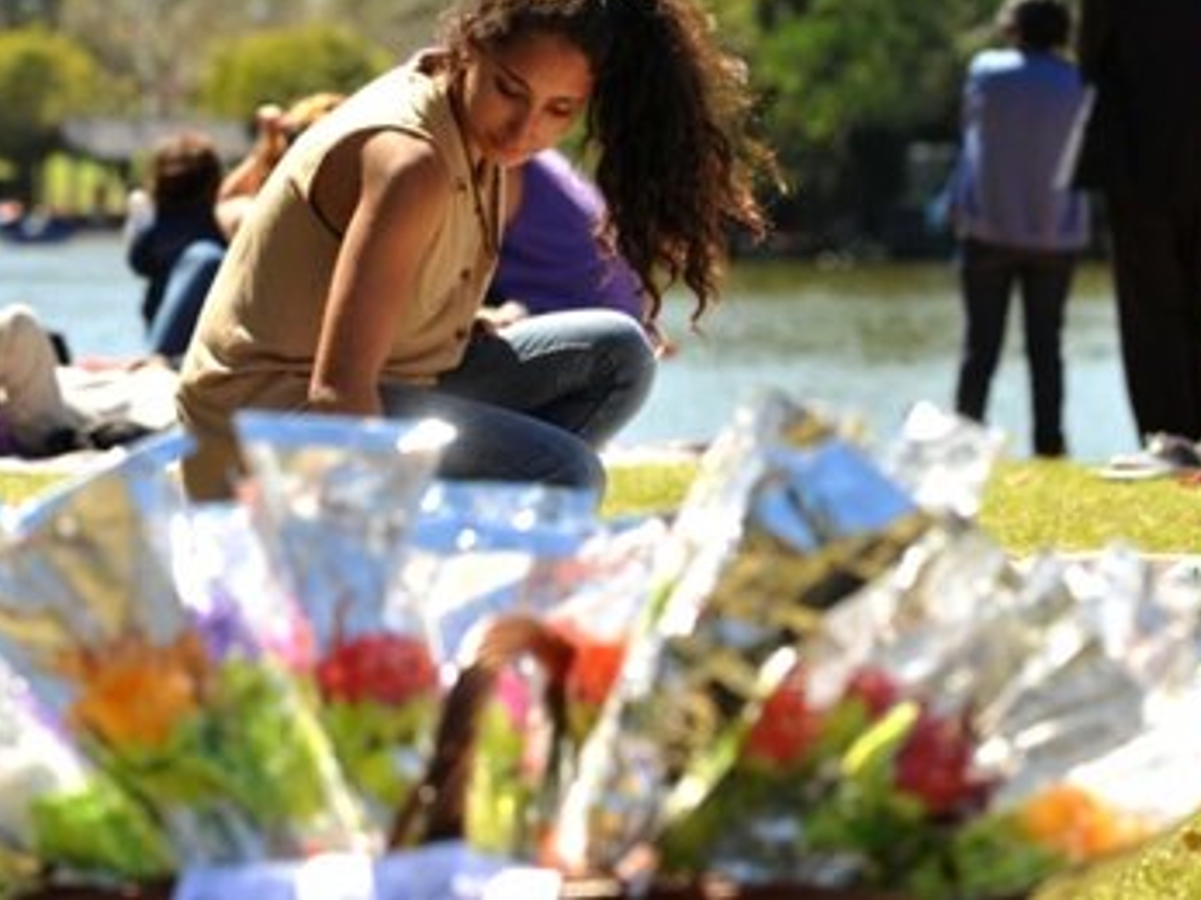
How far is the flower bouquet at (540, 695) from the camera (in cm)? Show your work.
Endpoints: (544, 488), (511, 855)
Real size ≈ 31.1 cm
Size in the image = √((544 − 511)² + (855 − 488)²) = 368 px
Focal length ≈ 5560 px
Depth = focal length × real size / size in the image = 5560 × 31.1 / 368 = 469.9 cm
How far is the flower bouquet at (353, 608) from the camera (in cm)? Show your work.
Endpoints: (394, 422), (375, 825)
Real size ≈ 32.2 cm
Size in the image = √((394 − 375)² + (825 − 422)²) = 403 px
Depth = focal length × real size / size in the image = 5560 × 32.2 / 403 = 444.2 cm
